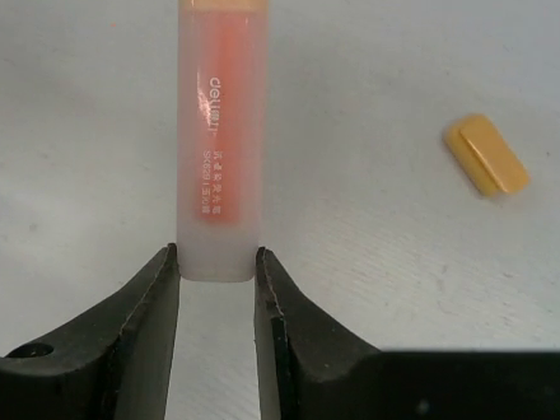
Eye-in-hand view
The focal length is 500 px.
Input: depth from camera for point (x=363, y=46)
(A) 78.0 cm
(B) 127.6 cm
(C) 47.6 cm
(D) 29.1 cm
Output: (D)
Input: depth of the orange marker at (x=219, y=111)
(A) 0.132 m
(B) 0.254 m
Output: (A)
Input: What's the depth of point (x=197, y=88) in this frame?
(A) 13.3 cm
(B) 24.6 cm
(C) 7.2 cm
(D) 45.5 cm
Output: (A)
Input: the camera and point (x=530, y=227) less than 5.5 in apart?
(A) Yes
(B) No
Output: (B)
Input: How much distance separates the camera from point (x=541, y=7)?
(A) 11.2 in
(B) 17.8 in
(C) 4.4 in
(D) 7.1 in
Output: (A)
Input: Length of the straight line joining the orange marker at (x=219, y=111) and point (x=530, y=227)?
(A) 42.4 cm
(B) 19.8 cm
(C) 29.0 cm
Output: (B)
